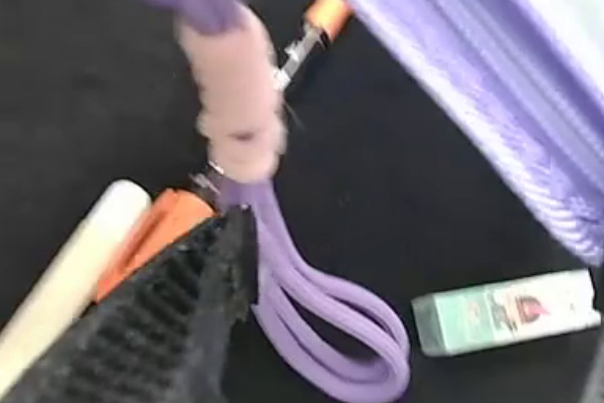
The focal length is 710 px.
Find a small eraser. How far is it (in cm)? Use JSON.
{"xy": [518, 310], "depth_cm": 22.1}
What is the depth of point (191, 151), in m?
0.209
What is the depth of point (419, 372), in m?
0.212
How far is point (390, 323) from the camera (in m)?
0.211
